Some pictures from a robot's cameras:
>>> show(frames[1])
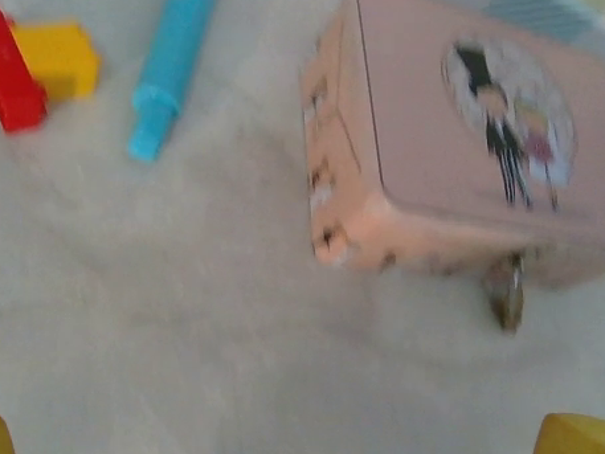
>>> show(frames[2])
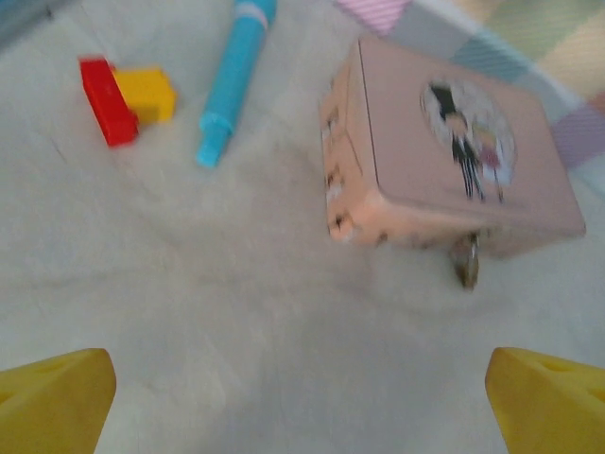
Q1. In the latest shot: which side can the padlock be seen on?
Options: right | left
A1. right

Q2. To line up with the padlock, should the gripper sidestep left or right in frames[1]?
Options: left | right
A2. right

